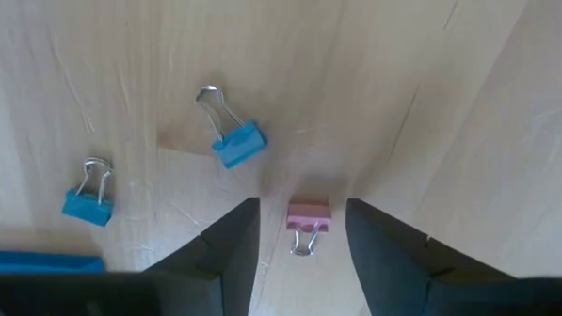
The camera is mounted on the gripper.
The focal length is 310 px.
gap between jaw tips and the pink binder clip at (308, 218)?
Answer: roughly 0.002 m
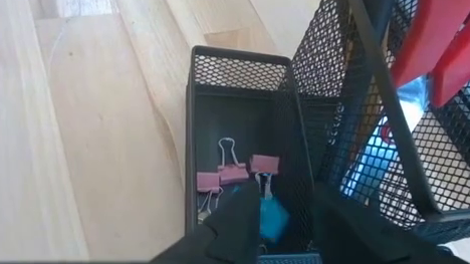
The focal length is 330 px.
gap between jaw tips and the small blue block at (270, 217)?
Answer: roughly 0.066 m
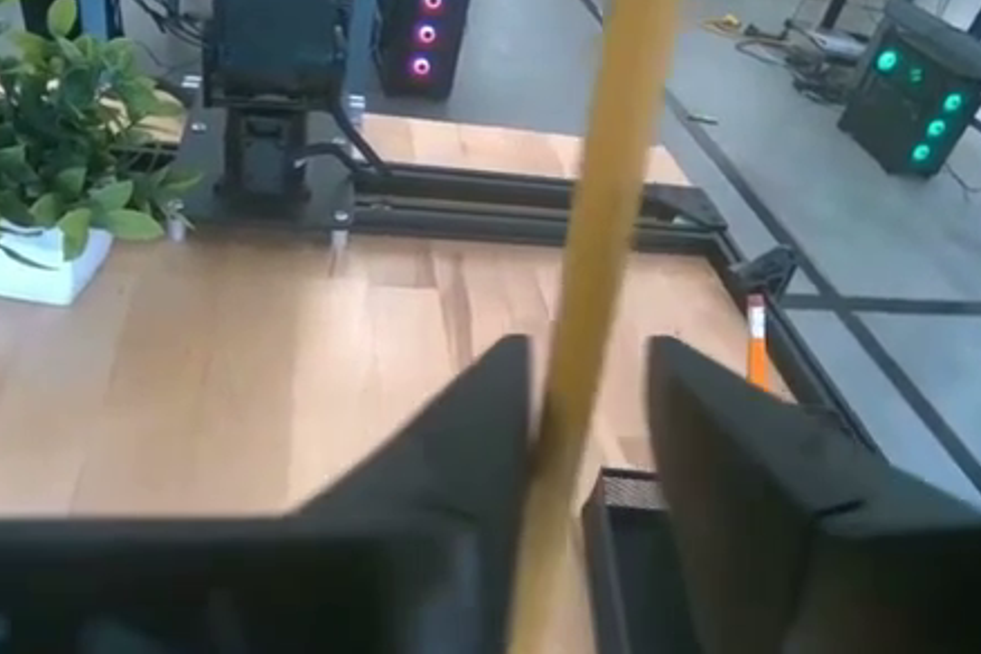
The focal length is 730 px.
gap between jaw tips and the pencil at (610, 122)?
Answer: roughly 0.048 m
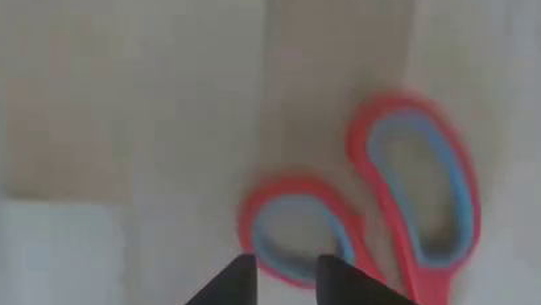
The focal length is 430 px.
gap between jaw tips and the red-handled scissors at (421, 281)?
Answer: roughly 0.076 m
